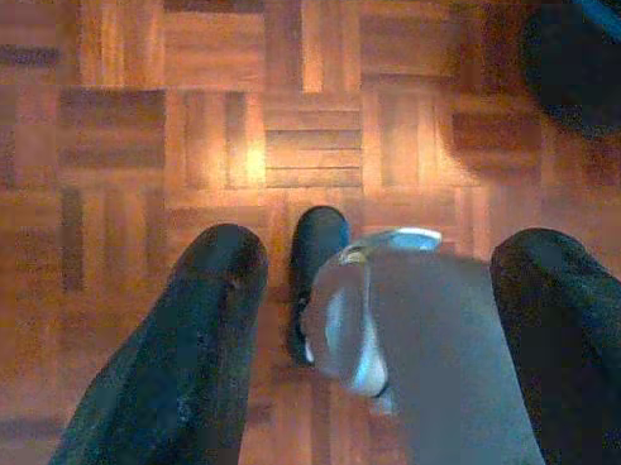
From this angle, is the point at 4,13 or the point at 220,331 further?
the point at 4,13

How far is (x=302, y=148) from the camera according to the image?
0.647 meters

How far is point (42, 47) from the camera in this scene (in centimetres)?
63.2

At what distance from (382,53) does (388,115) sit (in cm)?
8.1

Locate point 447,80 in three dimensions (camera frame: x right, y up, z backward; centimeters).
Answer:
(17.9, 19.9, -66.3)

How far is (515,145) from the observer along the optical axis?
66.8cm

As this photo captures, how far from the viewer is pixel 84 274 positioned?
0.627 m

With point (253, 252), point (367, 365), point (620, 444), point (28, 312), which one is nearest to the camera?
point (620, 444)

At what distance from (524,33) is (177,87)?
17.97 inches

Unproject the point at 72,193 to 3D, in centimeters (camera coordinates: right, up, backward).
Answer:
(-28.1, 4.6, -63.0)

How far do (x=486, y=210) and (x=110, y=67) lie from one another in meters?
0.501

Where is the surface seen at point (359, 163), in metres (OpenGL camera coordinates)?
(0.063, 0.087, -0.652)

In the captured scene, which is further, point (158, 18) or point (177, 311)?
point (158, 18)

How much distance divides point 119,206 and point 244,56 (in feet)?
0.784

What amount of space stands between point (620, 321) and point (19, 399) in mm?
694

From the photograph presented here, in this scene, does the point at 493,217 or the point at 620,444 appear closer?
the point at 620,444

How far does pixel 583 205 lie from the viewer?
0.671 metres

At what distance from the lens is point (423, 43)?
0.663m

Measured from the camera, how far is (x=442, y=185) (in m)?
0.660

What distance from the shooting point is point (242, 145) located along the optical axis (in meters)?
0.641

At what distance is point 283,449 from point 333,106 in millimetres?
429

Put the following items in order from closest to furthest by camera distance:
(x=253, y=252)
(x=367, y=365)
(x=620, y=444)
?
1. (x=620, y=444)
2. (x=253, y=252)
3. (x=367, y=365)

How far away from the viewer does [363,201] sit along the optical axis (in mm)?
651
